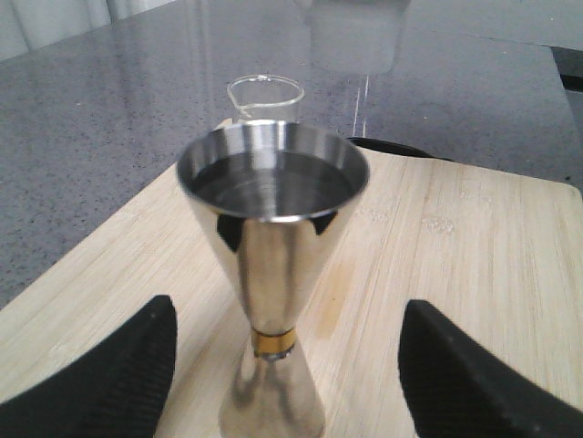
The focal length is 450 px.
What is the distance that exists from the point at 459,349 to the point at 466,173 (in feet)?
0.87

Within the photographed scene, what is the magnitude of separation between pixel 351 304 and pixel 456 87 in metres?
0.39

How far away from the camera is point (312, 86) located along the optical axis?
515 millimetres

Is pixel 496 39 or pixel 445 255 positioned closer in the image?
pixel 445 255

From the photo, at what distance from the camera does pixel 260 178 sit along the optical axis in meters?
0.13

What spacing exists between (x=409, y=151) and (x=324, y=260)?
279 mm

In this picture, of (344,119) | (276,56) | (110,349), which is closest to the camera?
(110,349)

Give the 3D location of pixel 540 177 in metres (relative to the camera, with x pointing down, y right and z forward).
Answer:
(-0.019, 0.202, 0.367)

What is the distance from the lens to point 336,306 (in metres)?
0.23

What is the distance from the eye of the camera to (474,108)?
48.0 centimetres

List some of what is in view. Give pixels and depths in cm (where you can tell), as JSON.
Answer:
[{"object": "beaker", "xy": [265, 97]}, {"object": "steel jigger", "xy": [274, 265], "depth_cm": 10.6}]

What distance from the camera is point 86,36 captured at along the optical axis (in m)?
0.63

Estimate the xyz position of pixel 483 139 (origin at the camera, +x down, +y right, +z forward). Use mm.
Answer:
(-57, 179, 423)

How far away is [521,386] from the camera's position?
0.08 m

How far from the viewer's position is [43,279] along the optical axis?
0.23 m

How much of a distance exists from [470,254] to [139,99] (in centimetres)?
35.7

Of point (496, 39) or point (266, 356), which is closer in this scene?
point (266, 356)

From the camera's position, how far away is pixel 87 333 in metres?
0.21
